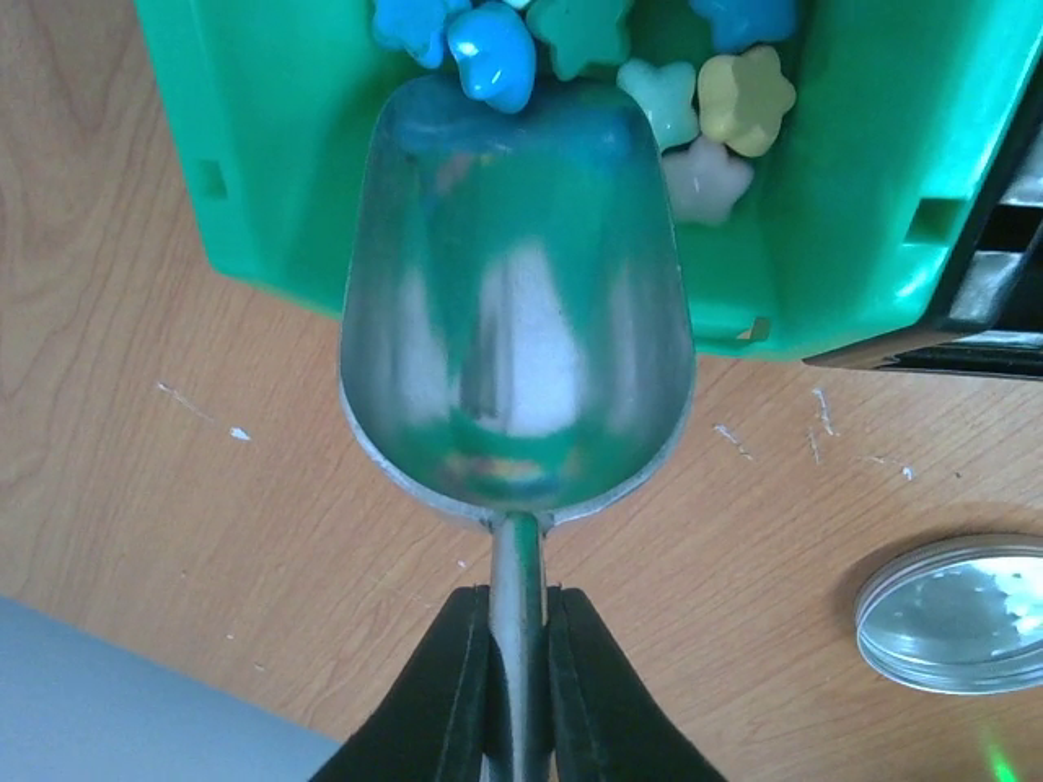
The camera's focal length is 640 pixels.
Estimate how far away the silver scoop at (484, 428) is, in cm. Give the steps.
Real size: about 5.0 cm
Edge pixels: (350, 423), (676, 437)
Apparent size = sqrt((676 - 350)^2 + (437 - 423)^2) = 326 px
Depth = focal length * real size / apparent size = 640 * 5.0 / 326 = 9.8 cm
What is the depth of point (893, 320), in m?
0.102
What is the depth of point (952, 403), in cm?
19.7
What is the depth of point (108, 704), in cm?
39.7
